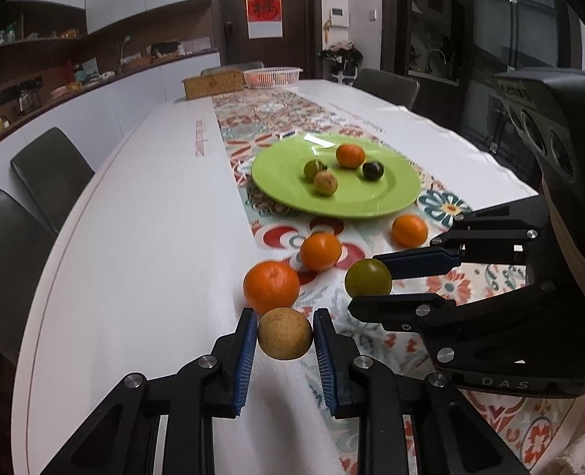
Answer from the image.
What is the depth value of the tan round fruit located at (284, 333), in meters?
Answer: 0.109 m
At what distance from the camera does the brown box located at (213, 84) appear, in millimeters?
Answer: 875 mm
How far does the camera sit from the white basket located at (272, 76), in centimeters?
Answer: 91.4 cm
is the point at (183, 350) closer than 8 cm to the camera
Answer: no
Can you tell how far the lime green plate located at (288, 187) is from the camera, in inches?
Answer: 11.4 in
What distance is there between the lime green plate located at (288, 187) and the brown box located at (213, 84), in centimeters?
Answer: 89.0 cm
